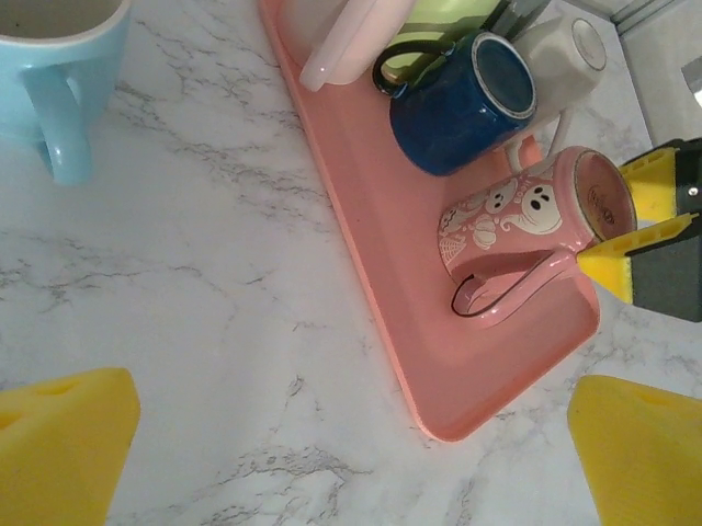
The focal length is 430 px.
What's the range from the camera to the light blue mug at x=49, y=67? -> 0.150 m
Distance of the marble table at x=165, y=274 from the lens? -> 0.244 m
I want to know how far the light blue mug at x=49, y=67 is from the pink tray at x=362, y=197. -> 0.212 m
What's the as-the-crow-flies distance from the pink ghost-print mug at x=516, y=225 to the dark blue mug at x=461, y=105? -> 0.095 m
